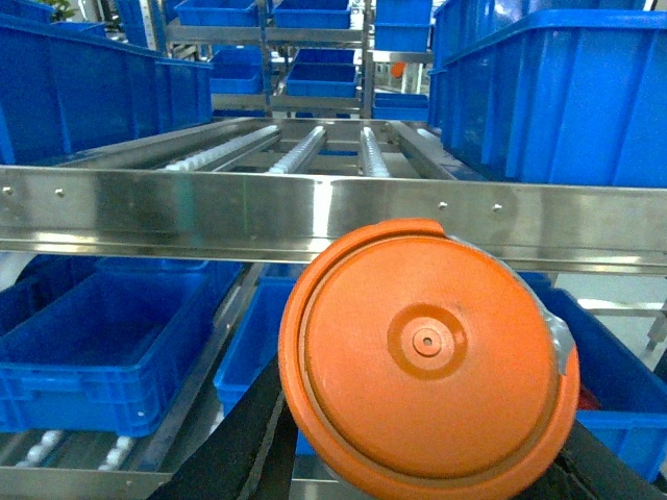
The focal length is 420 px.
1. what is distance between the spot at (x=639, y=391) and the round orange cap at pixel (x=427, y=365)
Answer in meters. A rough figure will do. Tell me briefly.
Somewhere around 0.97 m.
2. what is distance between the spot at (x=468, y=301) and the spot at (x=517, y=221)
Answer in meters. A rough figure will do. Tell me briefly.
Somewhere around 0.41 m.
3. what is distance between the spot at (x=556, y=354) and the spot at (x=101, y=53)
Answer in meters. A rough figure will do. Tell me briefly.
Somewhere around 0.78 m.
4. what is distance between the spot at (x=479, y=275) and the spot at (x=62, y=92)
Answer in meters. A rough figure will do. Tell me briefly.
Somewhere around 0.66 m.
5. How far from the camera would you say the round orange cap at pixel (x=427, y=365) is? Answer in meters. A rough figure will do. Answer in a sentence.
The depth is 0.07 m.
6. Is it the spot at (x=517, y=221) or the spot at (x=62, y=92) that's closer to the camera? Answer in a sentence.
The spot at (x=517, y=221) is closer.
7. What's the depth of the spot at (x=479, y=275) in this frame? Answer in meters. A rough figure will do. Tell me briefly.
0.07 m or so.
8. Where along the depth axis is the spot at (x=639, y=391), counting from the camera? Answer in meters. A rough figure will do. Tell me briefly.
About 0.81 m.
